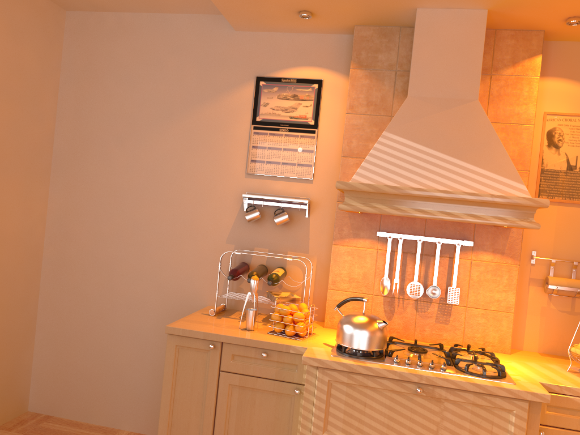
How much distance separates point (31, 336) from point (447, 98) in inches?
118

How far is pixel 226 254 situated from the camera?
3127 millimetres

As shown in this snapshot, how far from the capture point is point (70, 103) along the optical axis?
3.35 meters

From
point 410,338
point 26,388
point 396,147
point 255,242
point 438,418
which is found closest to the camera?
point 438,418

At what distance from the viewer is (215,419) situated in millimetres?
2508

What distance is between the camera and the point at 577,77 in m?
2.75

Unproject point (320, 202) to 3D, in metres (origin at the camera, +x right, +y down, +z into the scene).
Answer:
(0.18, -0.09, 3.02)

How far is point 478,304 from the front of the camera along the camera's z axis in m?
2.70

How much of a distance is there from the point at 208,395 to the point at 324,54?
6.67ft

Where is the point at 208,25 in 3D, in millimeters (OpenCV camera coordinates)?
(-516, -1208, 3164)

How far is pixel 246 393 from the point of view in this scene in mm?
2487

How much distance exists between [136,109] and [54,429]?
6.89 feet

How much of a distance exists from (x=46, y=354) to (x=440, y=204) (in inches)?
108

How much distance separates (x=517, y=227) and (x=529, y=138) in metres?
0.73

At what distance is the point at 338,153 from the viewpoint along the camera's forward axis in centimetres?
300

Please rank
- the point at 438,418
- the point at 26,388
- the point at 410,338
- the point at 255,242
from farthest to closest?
the point at 26,388
the point at 255,242
the point at 410,338
the point at 438,418

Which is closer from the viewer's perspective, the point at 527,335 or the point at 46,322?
the point at 527,335

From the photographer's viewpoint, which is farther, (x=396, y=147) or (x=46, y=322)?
(x=46, y=322)

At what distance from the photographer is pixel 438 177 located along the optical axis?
90.2 inches

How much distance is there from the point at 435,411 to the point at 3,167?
270 centimetres

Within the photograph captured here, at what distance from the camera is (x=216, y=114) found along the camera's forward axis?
10.3 ft

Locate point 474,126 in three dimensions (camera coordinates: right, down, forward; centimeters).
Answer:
(88, -43, 240)

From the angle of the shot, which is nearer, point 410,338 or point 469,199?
point 469,199
